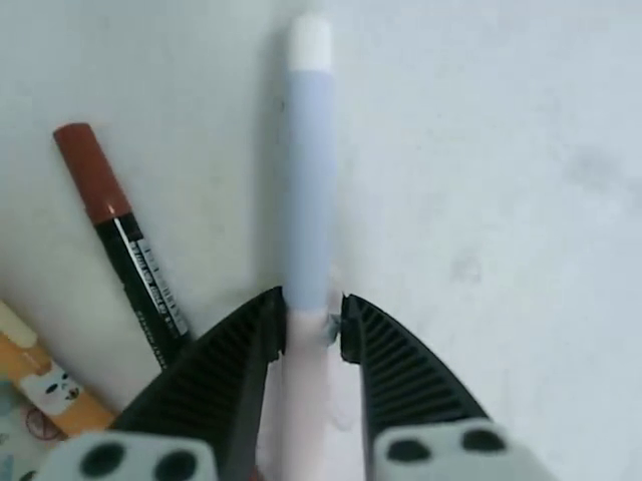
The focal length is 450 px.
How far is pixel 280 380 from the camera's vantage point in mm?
143

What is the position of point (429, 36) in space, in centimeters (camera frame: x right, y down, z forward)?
(3.0, -6.2, 13.7)

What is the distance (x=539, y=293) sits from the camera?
152 millimetres

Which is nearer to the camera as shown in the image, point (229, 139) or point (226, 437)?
point (226, 437)

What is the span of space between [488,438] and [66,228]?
13.2 centimetres

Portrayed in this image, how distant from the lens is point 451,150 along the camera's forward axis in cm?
14.3

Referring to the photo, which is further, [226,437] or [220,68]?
[220,68]

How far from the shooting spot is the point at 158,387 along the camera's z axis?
0.302ft

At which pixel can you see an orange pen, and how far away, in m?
(40, 381), 0.139 m

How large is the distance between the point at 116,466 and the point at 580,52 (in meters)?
0.16

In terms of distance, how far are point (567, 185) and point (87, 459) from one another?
0.15m

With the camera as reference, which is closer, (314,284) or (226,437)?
(226,437)

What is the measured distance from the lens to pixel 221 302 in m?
0.15

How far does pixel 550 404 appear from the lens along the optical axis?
0.523 feet

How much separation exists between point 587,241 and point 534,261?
0.060 feet

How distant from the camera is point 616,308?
0.505 ft

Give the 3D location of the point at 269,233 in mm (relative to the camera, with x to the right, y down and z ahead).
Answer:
(-20, -2, 145)

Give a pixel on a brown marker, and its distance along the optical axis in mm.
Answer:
(120,241), 135 mm

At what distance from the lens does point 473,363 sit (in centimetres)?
15.6
